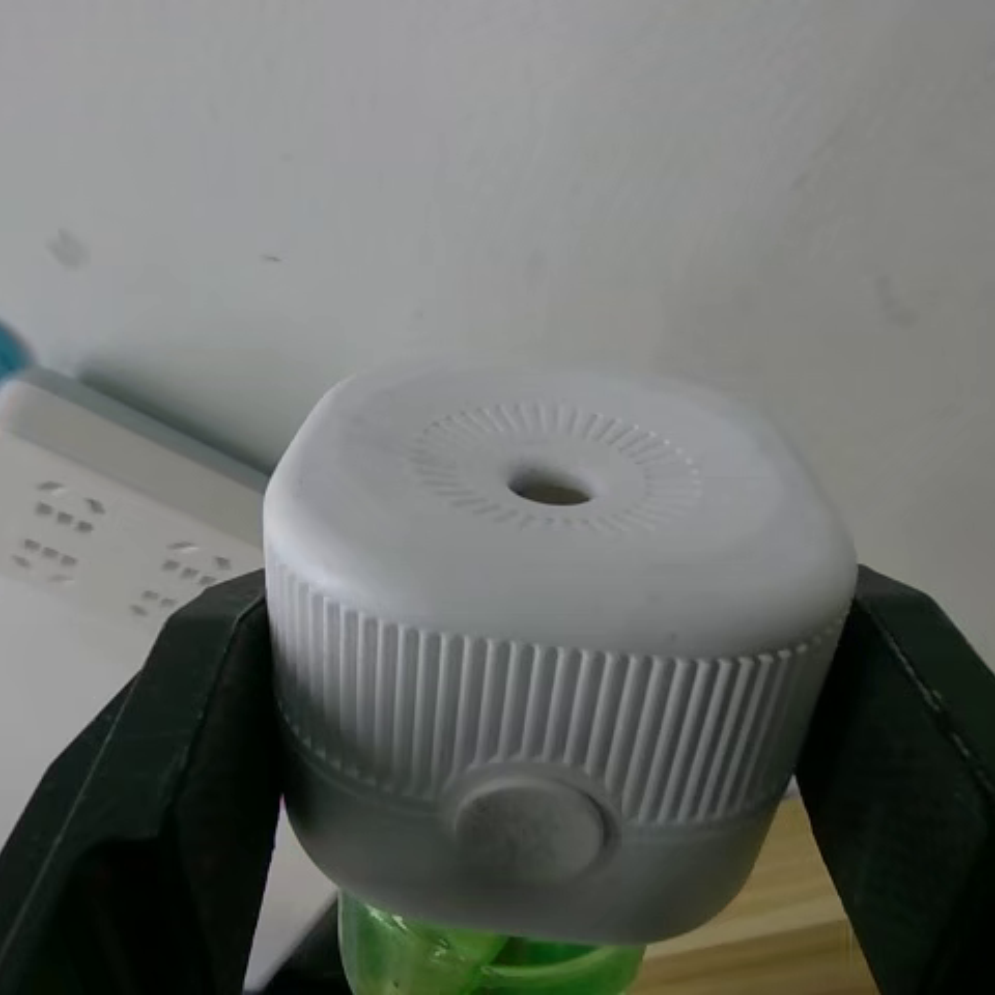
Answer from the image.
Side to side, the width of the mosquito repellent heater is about 50 mm.
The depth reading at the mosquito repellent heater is 64 mm.
